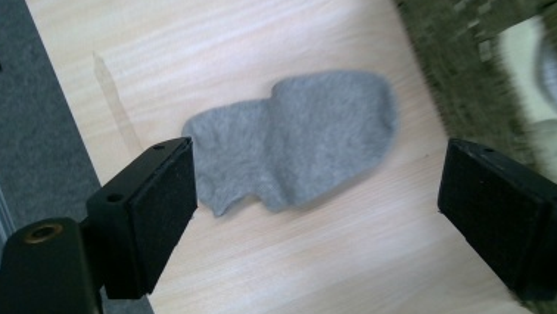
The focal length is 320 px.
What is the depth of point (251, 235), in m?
0.224
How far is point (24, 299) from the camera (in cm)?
5.1
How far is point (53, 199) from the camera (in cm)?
88.8
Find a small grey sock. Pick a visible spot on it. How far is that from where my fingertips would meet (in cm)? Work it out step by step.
Where the fingertips would meet: at (324, 162), depth: about 11.2 cm
Small grey sock: at (286, 145), depth: about 22.3 cm
Ahead = object depth - fingertip depth = 22.3 - 11.2 = 11.1 cm
Right of the fingertips: about -1.7 cm
Down from the fingertips: about -1.0 cm
Total distance = sqrt(ahead^2 + right^2 + down^2) = sqrt(11.1^2 + (-1.7)^2 + (-1.0)^2) = 11.3 cm
